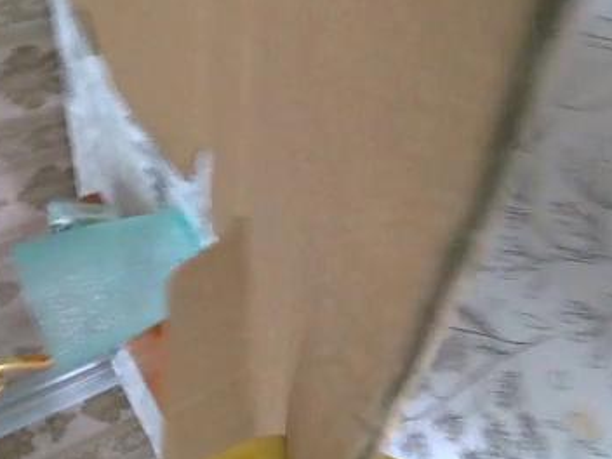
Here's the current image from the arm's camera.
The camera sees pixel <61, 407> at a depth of 91 centimeters.
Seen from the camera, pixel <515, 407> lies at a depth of 20 centimeters.
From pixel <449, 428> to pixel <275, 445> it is 17 centimeters.
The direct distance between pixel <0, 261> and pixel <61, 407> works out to 29 centimeters.
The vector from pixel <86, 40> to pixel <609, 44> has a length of 41 centimeters.
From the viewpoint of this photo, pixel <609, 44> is 14 centimeters away.
